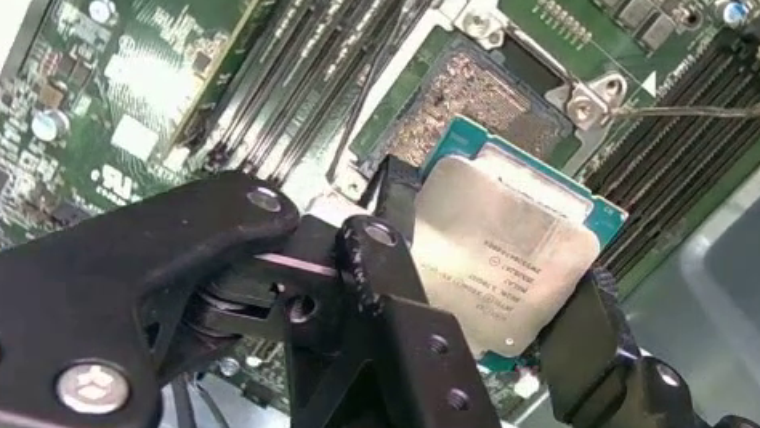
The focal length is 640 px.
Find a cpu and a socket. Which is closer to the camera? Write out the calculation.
Cpu: pixel (502, 254), depth: about 14.7 cm
Socket: pixel (475, 101), depth: about 21.8 cm
Compare the depths: 14.7 < 21.8
Closer to the camera: cpu
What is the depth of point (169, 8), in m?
0.20
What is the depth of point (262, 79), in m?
0.21
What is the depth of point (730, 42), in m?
0.21
